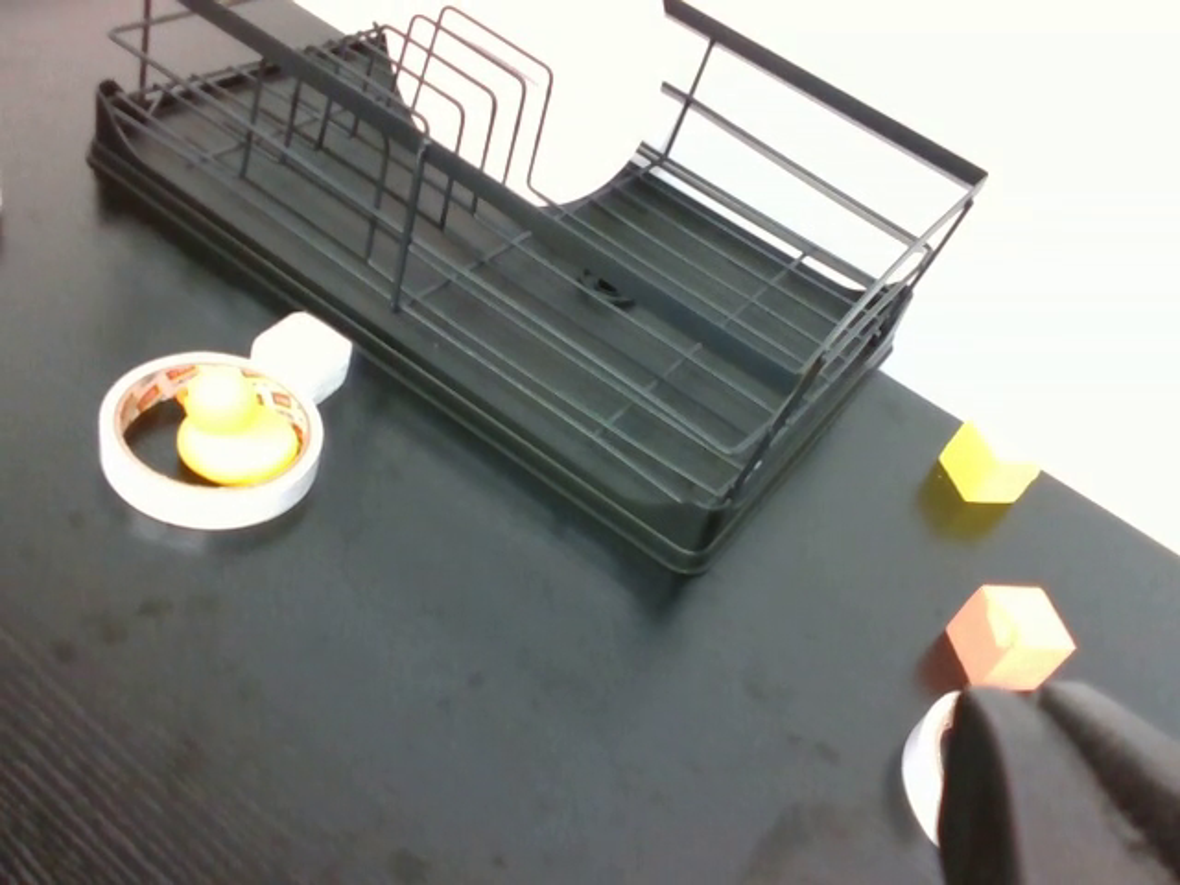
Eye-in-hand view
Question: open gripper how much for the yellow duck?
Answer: roughly 0.053 metres

